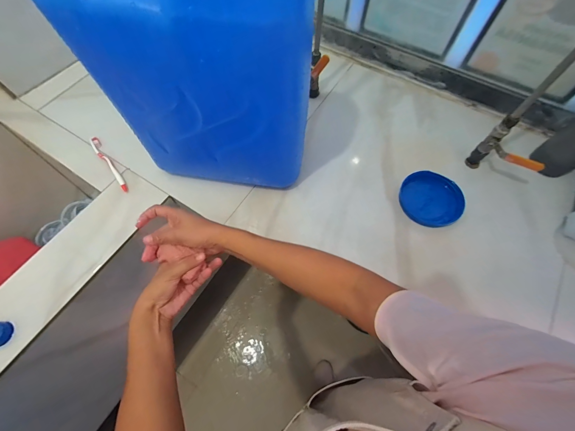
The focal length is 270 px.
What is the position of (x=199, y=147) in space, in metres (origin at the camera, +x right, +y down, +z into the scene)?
(-0.153, -0.118, 0.465)

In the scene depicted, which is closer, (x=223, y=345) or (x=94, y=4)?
(x=94, y=4)

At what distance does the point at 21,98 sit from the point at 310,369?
139.5 centimetres

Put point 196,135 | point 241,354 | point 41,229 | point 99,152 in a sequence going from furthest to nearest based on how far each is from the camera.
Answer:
1. point 241,354
2. point 41,229
3. point 99,152
4. point 196,135

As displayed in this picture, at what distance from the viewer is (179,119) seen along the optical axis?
409mm

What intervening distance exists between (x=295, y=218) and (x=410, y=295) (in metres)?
0.310

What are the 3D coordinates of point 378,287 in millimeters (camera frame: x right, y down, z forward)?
(118, 94, 346)

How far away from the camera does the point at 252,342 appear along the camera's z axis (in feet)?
4.116

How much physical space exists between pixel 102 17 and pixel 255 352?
1.274 meters

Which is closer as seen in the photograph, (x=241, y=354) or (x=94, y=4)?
(x=94, y=4)

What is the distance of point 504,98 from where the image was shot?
64.1cm

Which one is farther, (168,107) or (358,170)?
(358,170)

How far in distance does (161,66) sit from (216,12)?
104 millimetres

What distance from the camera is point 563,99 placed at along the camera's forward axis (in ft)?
1.947

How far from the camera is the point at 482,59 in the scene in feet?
2.013

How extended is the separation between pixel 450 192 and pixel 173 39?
22.05 inches

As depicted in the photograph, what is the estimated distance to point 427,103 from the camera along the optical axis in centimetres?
69.4

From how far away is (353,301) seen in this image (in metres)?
0.345

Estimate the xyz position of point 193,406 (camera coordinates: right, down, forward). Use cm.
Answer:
(-40.7, 82.8, 116.3)

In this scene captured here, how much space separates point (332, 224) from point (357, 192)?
8.9cm

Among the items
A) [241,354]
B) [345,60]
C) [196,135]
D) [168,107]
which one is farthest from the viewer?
[241,354]

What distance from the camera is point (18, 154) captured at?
0.754 meters

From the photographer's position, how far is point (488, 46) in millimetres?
591
